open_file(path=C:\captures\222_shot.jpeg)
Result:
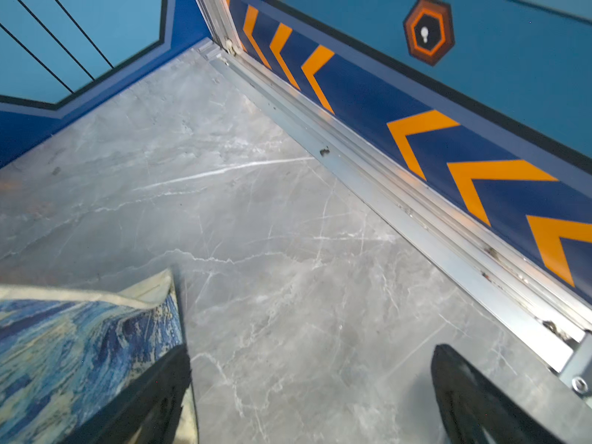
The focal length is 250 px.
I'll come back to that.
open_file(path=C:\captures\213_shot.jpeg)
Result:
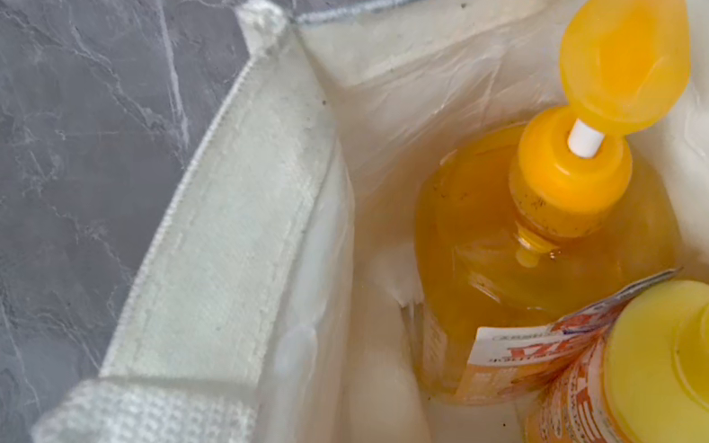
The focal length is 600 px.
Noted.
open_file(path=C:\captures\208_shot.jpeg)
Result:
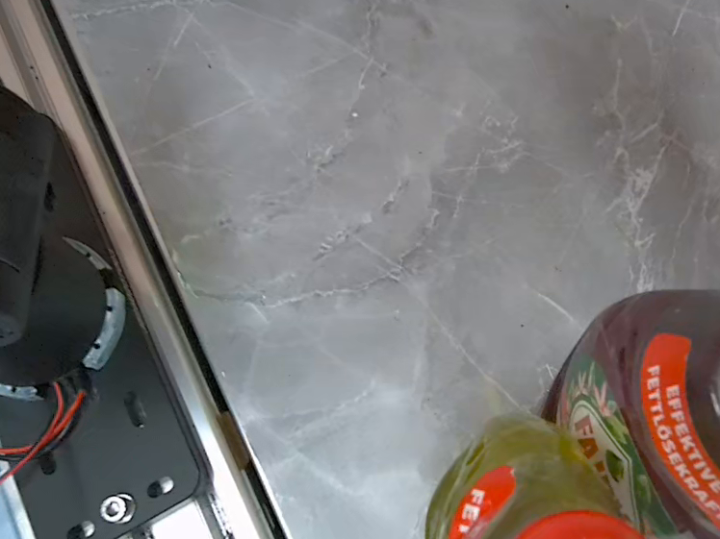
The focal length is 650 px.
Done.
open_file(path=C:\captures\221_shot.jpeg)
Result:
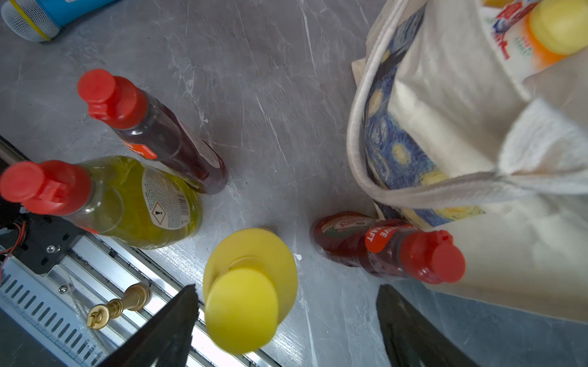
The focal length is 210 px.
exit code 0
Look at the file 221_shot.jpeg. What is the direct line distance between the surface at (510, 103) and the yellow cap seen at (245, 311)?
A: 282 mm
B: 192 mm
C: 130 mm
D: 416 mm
C
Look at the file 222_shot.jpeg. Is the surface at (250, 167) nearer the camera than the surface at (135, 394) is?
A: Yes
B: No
B
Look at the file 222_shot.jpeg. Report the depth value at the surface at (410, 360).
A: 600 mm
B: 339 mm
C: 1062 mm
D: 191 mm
D
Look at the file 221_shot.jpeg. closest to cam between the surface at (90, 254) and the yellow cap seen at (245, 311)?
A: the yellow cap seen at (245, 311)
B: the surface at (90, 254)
A
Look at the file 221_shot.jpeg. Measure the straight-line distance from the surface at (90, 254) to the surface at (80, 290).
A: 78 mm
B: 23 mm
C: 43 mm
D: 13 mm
C
